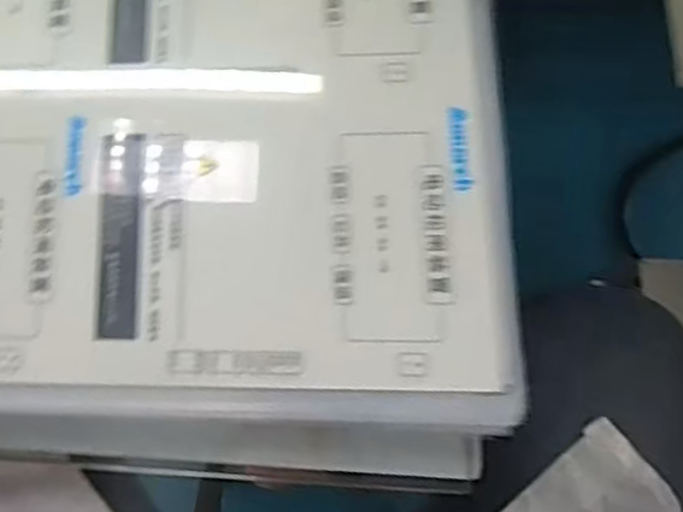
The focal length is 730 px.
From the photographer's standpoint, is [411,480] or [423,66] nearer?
[423,66]

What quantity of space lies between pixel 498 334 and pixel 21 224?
0.221 m

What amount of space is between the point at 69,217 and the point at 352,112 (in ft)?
0.470

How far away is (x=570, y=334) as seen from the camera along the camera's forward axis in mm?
601

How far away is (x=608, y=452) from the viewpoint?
51.7 centimetres

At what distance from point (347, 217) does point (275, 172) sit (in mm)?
39

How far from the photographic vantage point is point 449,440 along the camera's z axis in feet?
1.259

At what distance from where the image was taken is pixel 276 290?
0.332 metres

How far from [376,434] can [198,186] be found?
0.155 meters

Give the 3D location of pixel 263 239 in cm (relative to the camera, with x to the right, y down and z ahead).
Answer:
(-3.8, -0.8, 33.5)

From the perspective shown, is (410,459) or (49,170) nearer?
(49,170)

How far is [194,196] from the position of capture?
332mm

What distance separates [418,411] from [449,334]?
36mm

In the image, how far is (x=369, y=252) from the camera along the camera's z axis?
1.102 ft

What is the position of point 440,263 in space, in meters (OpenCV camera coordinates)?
(0.041, 0.002, 0.338)

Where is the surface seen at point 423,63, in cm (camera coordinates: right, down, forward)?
(3.7, -9.2, 35.0)

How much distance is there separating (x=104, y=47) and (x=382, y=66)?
0.138 metres

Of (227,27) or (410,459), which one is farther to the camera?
(410,459)

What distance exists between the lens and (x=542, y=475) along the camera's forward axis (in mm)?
492

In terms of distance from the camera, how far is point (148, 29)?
34.6 centimetres

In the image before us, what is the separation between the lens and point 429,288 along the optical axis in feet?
1.100
